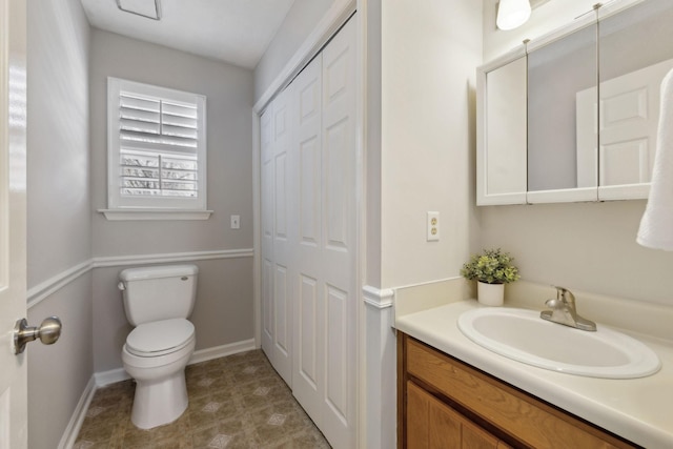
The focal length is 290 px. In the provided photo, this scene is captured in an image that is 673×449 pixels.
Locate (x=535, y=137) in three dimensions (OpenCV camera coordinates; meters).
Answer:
(0.78, -0.34, 1.11)

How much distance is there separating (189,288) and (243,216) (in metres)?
0.70

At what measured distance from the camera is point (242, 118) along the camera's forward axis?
239 centimetres

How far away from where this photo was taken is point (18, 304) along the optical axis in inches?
23.5

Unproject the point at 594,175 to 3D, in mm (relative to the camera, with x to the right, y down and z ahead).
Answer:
(850, -163, 938)

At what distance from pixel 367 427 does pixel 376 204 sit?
861mm

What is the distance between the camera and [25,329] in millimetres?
593

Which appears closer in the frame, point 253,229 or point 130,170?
point 130,170

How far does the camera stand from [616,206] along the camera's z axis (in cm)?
94

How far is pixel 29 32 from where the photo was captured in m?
1.07

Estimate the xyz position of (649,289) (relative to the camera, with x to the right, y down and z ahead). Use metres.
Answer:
(0.96, 0.20, 0.88)

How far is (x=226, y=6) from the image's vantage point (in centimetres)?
174

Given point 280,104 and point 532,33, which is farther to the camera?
point 280,104

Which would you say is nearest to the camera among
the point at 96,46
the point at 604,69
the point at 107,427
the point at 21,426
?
the point at 21,426

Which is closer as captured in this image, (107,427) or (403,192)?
(403,192)

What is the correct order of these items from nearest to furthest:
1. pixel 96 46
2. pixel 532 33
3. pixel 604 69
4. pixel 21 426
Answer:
pixel 21 426 < pixel 604 69 < pixel 532 33 < pixel 96 46

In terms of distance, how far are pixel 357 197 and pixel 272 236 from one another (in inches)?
44.9

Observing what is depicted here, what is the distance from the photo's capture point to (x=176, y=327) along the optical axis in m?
1.77

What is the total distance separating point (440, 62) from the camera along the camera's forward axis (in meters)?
1.15

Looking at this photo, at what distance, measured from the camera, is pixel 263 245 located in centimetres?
234

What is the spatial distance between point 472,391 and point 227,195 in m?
2.12

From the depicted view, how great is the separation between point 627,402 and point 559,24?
123 cm

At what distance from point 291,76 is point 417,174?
3.68 ft
